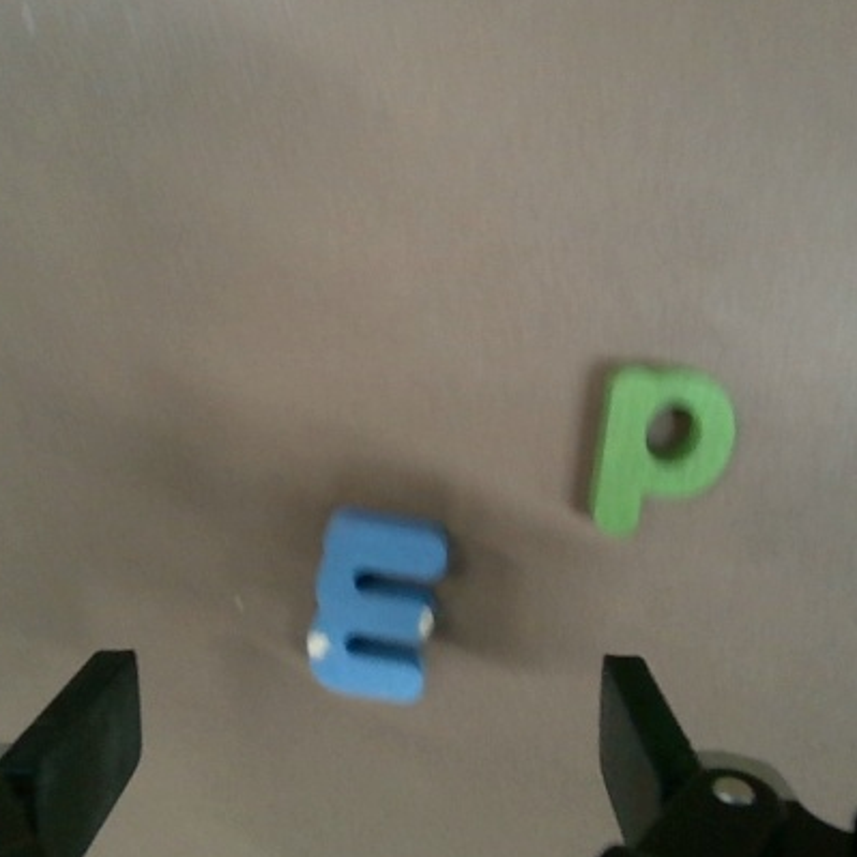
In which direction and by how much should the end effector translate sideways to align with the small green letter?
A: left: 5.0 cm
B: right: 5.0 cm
B
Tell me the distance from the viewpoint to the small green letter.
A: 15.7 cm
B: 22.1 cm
A
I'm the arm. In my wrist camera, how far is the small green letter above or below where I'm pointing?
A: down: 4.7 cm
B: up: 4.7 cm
B
